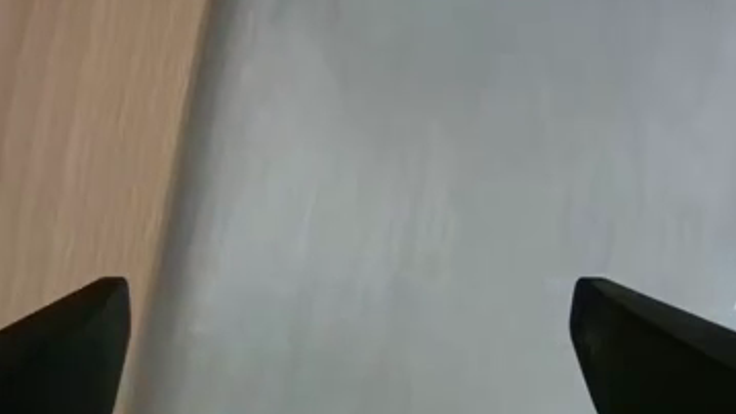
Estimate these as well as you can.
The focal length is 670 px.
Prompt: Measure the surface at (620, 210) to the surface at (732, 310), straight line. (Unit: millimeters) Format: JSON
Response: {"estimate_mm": 61}

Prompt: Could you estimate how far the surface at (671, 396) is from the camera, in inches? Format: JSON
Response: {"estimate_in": 3.5}

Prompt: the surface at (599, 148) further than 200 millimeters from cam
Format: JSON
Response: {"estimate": true}

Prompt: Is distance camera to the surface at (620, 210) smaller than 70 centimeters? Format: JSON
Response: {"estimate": true}

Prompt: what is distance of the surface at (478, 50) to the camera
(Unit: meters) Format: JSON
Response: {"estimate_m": 0.297}

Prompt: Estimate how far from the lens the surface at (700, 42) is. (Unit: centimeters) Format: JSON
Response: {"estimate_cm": 31.5}

